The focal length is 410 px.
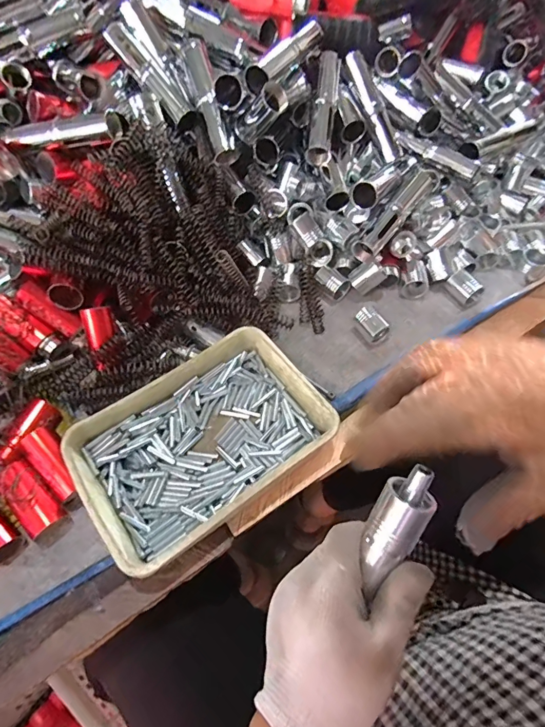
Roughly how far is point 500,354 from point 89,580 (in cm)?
32.8

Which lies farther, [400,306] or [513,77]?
[513,77]

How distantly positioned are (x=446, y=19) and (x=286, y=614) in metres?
0.692

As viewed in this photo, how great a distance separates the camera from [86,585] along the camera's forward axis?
315 millimetres

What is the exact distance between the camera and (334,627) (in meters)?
0.221

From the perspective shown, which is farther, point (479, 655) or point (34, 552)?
point (34, 552)

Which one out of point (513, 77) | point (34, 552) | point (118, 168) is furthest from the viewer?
point (513, 77)

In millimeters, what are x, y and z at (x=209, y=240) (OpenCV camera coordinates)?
(-62, -121, 401)

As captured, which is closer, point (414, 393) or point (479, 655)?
point (414, 393)

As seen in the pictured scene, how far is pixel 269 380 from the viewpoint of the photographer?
1.316ft

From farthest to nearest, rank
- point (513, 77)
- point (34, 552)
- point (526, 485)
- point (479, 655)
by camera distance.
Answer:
point (513, 77) → point (34, 552) → point (479, 655) → point (526, 485)

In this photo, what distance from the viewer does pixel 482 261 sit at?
1.615 ft

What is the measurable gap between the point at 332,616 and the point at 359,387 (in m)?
0.221

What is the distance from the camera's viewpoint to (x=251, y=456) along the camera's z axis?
0.361m

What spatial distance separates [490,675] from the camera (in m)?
0.231

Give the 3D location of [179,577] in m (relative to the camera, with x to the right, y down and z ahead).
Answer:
(-0.073, 0.169, 0.324)

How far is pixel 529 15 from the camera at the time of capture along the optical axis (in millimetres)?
590

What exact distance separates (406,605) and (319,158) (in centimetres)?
42.0

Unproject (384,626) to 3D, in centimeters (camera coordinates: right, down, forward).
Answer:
(6.2, 14.4, 22.5)

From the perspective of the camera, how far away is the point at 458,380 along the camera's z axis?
8.48 inches

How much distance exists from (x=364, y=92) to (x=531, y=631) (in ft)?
1.741

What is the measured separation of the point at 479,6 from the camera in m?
0.509

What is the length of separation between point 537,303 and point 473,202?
147 millimetres
